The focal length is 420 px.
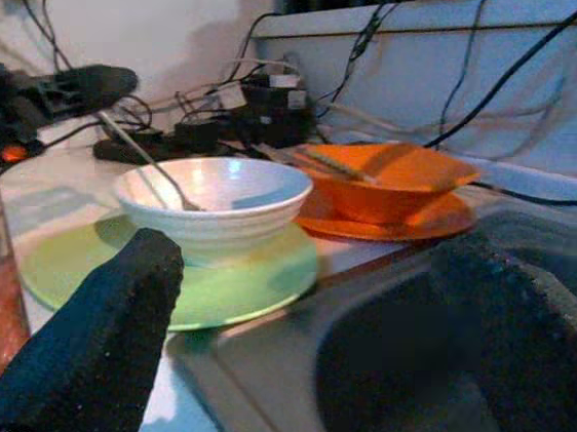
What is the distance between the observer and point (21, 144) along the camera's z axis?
28.9cm

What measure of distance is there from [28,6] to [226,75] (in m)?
0.38

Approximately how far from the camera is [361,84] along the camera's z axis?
69.5 cm

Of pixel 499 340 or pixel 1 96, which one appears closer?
pixel 499 340

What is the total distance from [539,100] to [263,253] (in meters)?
0.37

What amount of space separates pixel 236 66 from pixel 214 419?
81.5 centimetres

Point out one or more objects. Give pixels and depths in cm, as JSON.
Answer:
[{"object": "green plate", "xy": [253, 278], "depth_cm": 32.5}, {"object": "orange bowl", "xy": [391, 178], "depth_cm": 51.2}, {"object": "white bowl", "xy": [218, 197], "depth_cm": 40.5}, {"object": "orange plate", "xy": [387, 217], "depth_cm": 42.4}]

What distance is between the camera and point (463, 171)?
427mm

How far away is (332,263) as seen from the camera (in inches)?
14.52

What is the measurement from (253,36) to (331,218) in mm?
624

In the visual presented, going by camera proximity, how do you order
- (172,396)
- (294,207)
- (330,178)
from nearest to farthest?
(172,396) < (294,207) < (330,178)

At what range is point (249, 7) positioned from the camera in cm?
89.6

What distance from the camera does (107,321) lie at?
6.6cm

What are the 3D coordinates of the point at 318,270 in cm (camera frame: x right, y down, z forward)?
(2.6, 4.6, 35.4)

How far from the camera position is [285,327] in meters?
0.28

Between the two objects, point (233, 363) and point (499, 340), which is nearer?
point (499, 340)

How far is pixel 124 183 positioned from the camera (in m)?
0.35

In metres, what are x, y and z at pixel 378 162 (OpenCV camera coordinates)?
(0.113, -0.068, 0.524)
